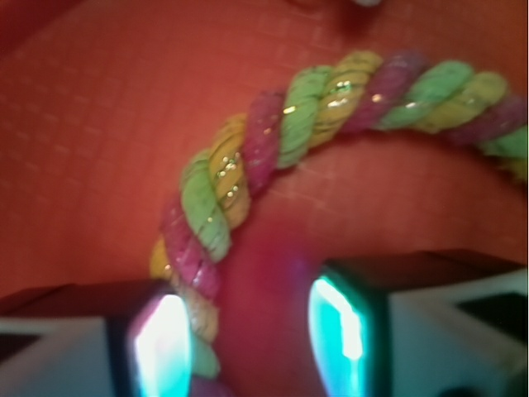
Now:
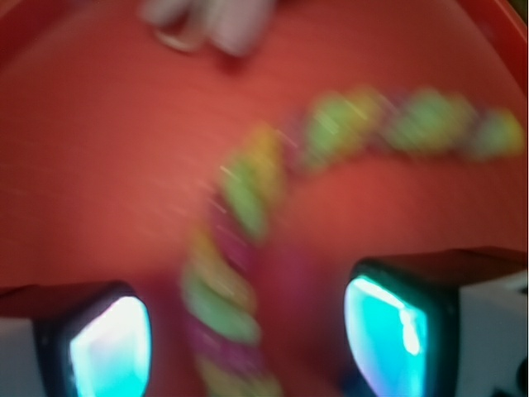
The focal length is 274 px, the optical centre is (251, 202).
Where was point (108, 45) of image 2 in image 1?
out of view
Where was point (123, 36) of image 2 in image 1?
out of view
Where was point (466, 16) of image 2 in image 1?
out of view
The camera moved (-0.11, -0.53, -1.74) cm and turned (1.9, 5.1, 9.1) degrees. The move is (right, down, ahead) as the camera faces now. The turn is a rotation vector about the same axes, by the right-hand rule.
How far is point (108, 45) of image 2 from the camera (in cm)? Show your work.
Same point in image 1: out of view, so can't triangulate
Estimated depth ≈ 9.0 cm
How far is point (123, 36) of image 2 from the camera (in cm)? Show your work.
Same point in image 1: out of view, so can't triangulate
Estimated depth ≈ 9.1 cm
